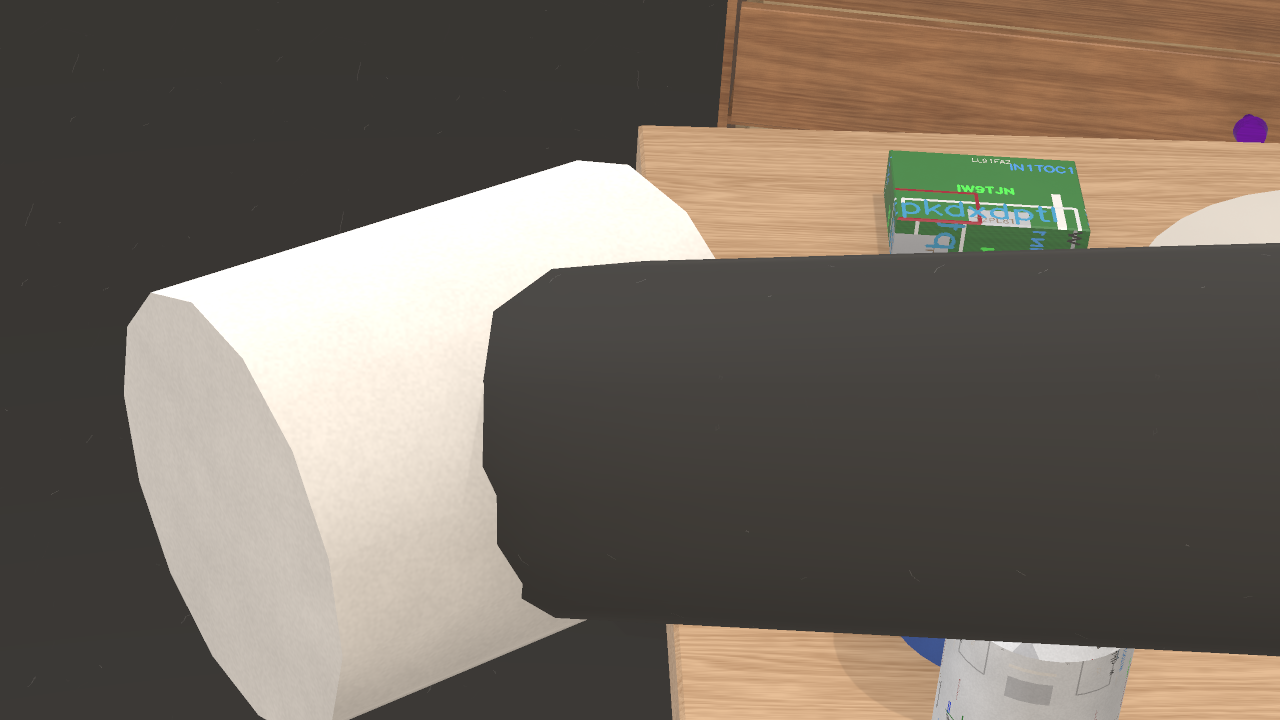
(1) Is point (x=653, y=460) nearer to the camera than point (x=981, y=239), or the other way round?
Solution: Between point (x=653, y=460) and point (x=981, y=239), the nearer to the camera turns out to be point (x=653, y=460).
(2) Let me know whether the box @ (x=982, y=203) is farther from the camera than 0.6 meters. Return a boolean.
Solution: True
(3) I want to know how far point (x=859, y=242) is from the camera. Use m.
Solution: The estimated depth of point (x=859, y=242) from the camera is 1.23 meters.
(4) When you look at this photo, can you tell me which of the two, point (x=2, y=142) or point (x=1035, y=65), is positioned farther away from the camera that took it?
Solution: Ranking point (x=2, y=142) and point (x=1035, y=65) by depth, the farther comes out as point (x=2, y=142).
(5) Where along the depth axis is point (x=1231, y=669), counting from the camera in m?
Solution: Point (x=1231, y=669) sits 0.99 meters from the camera.
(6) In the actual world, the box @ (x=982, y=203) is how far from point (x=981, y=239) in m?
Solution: The distance of the box @ (x=982, y=203) from point (x=981, y=239) is about 0.02 meters.
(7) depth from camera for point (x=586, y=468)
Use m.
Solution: From the lens, point (x=586, y=468) is about 0.34 meters away.
